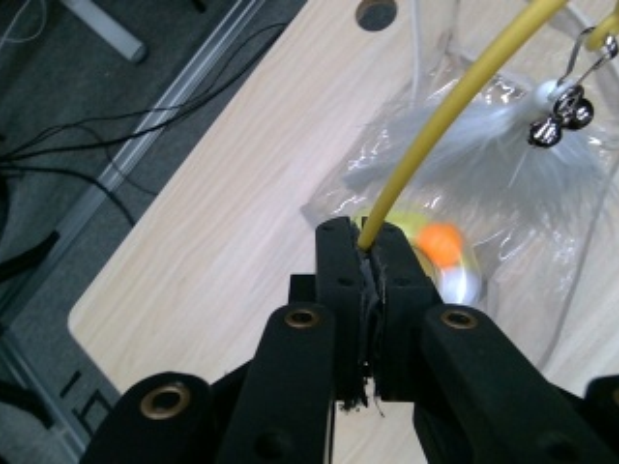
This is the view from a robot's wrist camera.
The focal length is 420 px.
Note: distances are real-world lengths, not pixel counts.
I'd like to know the distance between the spot at (169,167) and the spot at (0,142).
0.72m

How much more remote from the camera is the spot at (12,174) than the spot at (517,68)?
1.05m

Find the real distance, not the image one, between the spot at (12,174) and the spot at (517,68).
1.64m

